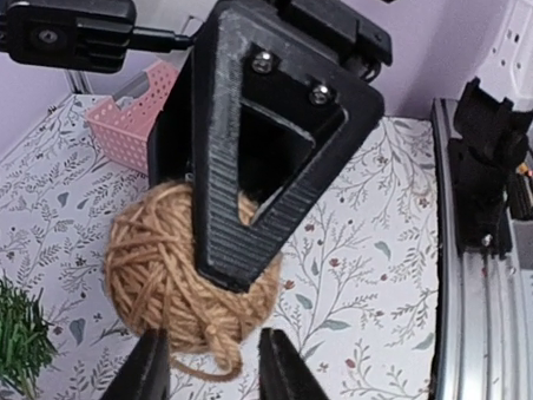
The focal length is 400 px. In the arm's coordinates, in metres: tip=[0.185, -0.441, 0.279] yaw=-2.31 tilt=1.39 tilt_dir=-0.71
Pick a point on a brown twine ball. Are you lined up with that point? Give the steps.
Brown twine ball: at (155, 286)
Going straight down, the gripper lands at: (215, 347)
Offset right in the image: about -0.012 m
Offset up in the image: about 0.010 m
Image right, in the arm's axes = (cos(yaw), sin(yaw)) = (cos(-2.31), sin(-2.31)) = (-0.674, -0.739)
Image up, in the arm's axes = (-sin(yaw), cos(yaw)) = (0.739, -0.674)
Move = offset right * image right + offset up * image up = -0.012 * (-0.674, -0.739) + 0.010 * (0.739, -0.674) = (0.015, 0.002) m
New position = tip + move = (0.185, -0.441) + (0.015, 0.002) = (0.200, -0.439) m
Distance to move = sqrt(0.015^2 + 0.002^2) = 0.015 m
Lined up (within 0.02 m)? 0.015 < 0.02, so yes
